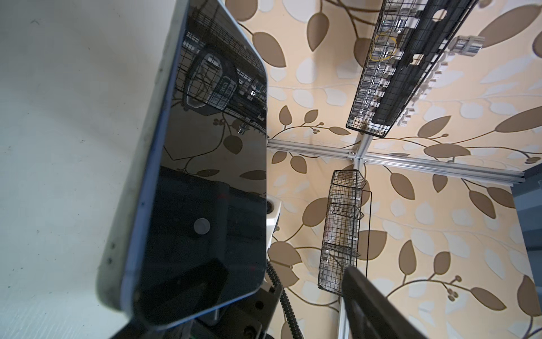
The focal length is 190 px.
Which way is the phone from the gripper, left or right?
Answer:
left
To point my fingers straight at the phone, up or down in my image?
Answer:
up
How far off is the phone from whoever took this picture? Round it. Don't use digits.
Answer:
three inches
